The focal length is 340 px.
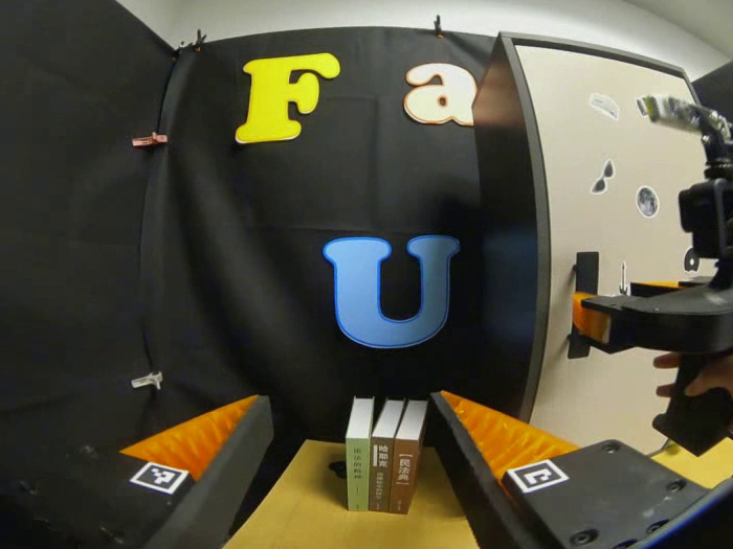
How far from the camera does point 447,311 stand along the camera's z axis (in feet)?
2.69

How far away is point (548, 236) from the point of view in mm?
370

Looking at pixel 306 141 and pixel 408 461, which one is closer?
pixel 408 461

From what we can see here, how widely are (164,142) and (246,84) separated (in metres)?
0.30

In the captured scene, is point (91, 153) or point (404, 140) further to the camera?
point (404, 140)

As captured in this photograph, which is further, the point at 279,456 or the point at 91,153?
the point at 279,456

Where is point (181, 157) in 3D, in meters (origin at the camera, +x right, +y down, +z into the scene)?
(-0.486, -0.340, 0.731)

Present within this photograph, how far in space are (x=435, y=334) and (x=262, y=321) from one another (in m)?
0.43

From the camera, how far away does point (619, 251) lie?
0.34 m

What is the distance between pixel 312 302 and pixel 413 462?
0.49 m

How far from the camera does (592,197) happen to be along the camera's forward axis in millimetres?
346

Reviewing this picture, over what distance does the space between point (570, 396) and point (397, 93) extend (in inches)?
34.87

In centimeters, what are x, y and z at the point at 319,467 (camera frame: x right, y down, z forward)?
(-11.3, 58.9, 74.6)

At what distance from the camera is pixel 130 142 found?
2.021 ft

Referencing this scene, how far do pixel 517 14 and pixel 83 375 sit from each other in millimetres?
1732

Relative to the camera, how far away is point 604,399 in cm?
36.8

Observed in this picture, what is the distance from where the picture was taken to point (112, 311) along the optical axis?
0.59 m

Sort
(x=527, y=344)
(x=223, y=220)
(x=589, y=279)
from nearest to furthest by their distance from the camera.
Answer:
(x=589, y=279)
(x=527, y=344)
(x=223, y=220)

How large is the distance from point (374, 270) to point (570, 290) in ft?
1.67

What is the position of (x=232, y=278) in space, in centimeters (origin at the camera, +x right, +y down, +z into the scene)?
(-32.5, 1.7, 77.2)

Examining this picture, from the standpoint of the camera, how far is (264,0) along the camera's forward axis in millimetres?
766

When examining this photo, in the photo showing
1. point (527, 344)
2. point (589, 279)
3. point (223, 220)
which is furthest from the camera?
point (223, 220)

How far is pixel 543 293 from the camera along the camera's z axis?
37.9cm
